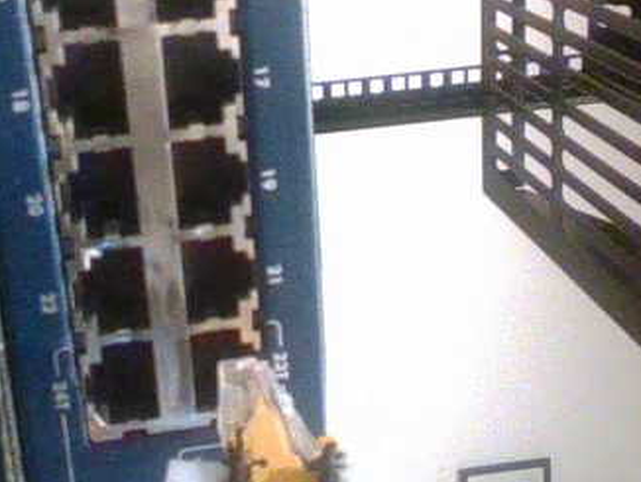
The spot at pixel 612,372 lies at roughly 3.36 m from the camera.
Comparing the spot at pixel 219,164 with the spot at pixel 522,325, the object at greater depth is the spot at pixel 522,325.
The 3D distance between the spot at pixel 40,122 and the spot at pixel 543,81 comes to 0.40 m.
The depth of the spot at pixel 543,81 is 0.52 m.
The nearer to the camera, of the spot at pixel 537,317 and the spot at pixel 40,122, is the spot at pixel 40,122.
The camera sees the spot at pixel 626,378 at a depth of 3.38 m.
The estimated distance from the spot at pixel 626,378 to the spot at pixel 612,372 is 0.05 m.
